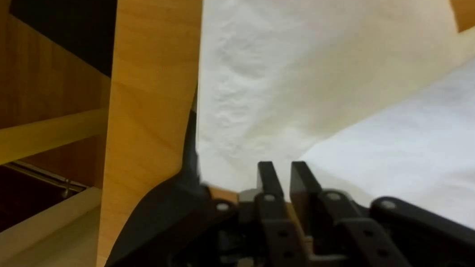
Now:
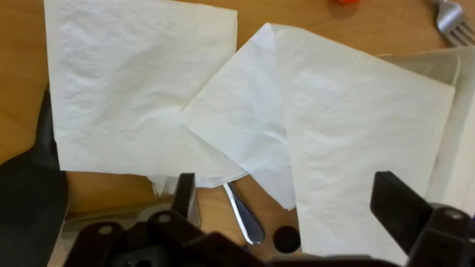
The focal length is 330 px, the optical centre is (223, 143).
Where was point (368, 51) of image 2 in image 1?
out of view
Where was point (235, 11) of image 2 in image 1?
out of view
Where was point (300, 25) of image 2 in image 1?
out of view
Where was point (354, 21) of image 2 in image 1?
out of view
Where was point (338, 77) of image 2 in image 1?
out of view
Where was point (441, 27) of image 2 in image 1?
out of view
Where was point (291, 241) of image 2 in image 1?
out of view
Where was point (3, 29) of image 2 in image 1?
[149, 45]
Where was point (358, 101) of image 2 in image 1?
out of view
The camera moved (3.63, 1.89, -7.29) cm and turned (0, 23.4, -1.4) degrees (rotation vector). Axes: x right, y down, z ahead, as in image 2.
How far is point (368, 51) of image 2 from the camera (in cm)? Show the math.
Match in image 1: out of view, so can't triangulate
Depth ≈ 33.0 cm
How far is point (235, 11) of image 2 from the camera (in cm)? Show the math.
Match in image 1: out of view, so can't triangulate
Depth ≈ 29.5 cm
